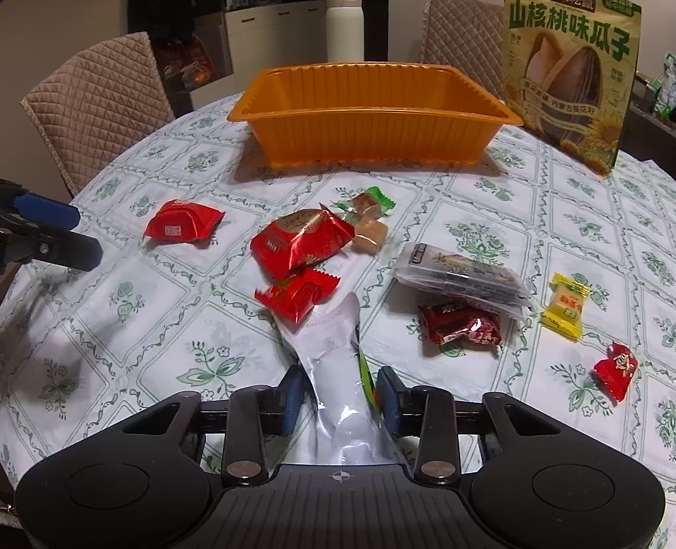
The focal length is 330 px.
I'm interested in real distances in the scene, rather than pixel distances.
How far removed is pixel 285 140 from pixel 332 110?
0.058m

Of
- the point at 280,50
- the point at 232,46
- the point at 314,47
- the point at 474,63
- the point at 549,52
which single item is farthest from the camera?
the point at 314,47

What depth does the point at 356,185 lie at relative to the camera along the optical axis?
28.9cm

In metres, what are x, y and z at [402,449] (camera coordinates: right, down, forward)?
(0.028, 0.075, 0.127)

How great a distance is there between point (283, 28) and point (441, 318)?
2.829 m

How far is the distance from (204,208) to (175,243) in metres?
0.038

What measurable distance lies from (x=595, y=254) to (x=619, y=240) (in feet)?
0.191

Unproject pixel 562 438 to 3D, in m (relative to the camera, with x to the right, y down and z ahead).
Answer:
(0.051, 0.037, 0.056)

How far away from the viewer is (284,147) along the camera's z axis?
29.7 centimetres

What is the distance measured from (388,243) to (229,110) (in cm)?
38.7

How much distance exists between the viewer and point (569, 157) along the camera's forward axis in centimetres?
35.0

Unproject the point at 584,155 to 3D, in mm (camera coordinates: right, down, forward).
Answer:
(332, -167, 336)

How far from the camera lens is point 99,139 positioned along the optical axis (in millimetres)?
723

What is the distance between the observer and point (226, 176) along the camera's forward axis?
316 mm

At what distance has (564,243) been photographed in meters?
0.234

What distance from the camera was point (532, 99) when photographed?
354mm

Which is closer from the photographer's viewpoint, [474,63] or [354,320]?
[354,320]

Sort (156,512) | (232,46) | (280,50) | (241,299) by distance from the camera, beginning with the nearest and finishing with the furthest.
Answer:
(156,512) → (241,299) → (232,46) → (280,50)

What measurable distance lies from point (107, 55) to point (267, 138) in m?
0.862

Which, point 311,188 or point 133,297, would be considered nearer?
point 133,297

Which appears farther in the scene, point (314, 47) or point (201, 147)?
point (314, 47)

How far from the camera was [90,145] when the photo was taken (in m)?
0.702

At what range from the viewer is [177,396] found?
8.2 cm
